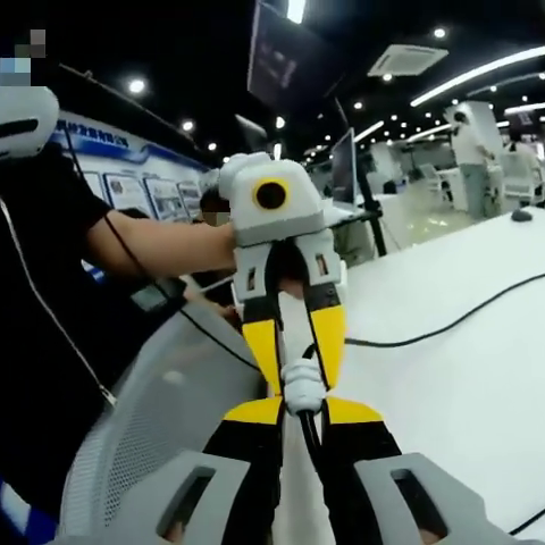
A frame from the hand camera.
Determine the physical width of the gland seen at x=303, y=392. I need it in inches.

0.7 in

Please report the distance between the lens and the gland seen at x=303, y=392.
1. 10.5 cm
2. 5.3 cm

1. 10.5 cm

